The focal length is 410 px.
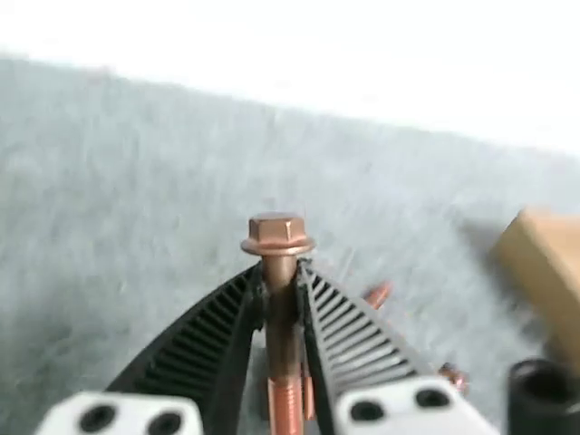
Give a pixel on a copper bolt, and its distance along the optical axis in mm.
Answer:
[276,237], 115 mm

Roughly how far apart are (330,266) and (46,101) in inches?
9.82

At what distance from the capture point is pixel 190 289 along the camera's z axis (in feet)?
0.767

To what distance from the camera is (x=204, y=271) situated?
24.5 cm

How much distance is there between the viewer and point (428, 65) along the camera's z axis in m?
0.448

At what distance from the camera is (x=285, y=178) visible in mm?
329

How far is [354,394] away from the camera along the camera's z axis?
0.072 m

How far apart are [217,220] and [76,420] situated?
0.693 ft

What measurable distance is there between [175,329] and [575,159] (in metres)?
0.594

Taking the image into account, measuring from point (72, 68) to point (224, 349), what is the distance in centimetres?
35.0

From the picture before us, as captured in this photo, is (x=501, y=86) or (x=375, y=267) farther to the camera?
(x=501, y=86)

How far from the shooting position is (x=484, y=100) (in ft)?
1.624

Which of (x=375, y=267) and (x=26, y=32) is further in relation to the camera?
(x=26, y=32)

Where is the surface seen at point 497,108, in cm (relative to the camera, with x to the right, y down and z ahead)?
(25.6, -13.7, 50.6)

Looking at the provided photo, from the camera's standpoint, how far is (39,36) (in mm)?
364

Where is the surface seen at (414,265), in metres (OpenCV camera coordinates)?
(0.092, 0.034, 0.299)

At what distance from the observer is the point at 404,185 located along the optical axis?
36.9 cm
